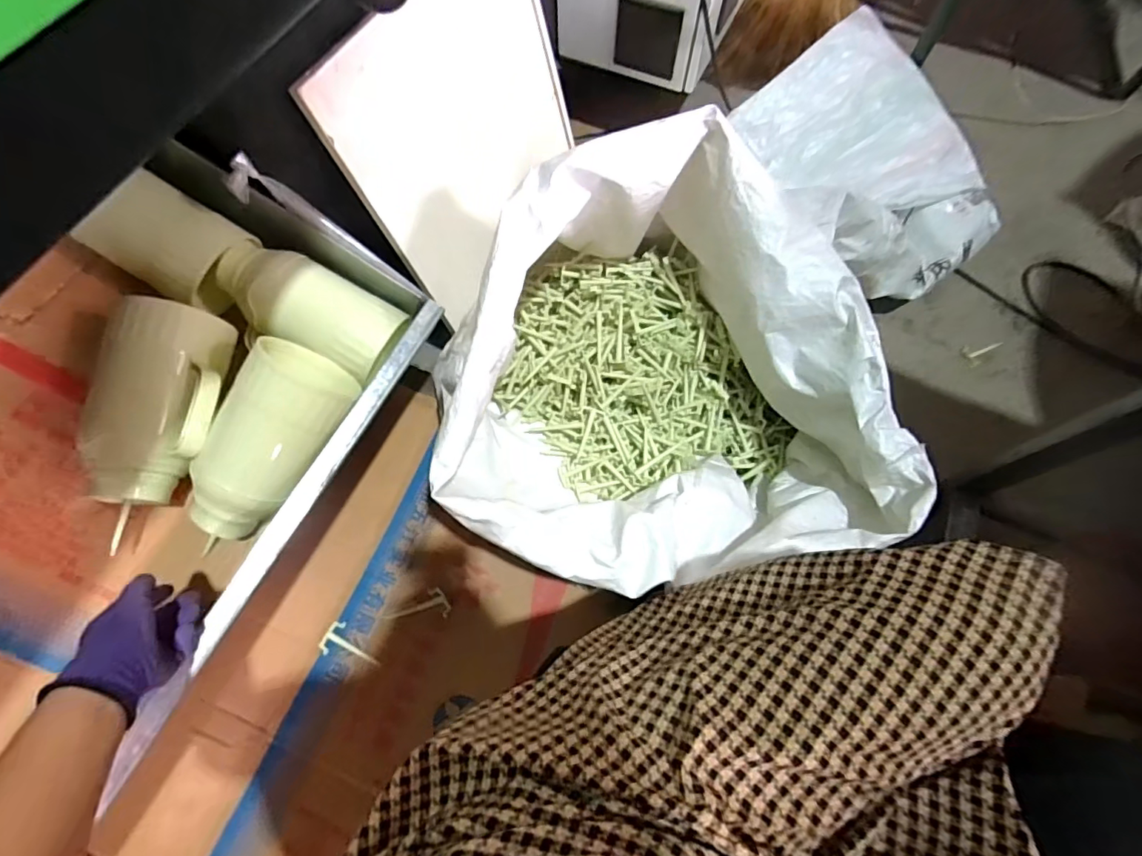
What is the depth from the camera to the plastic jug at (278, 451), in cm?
67.7
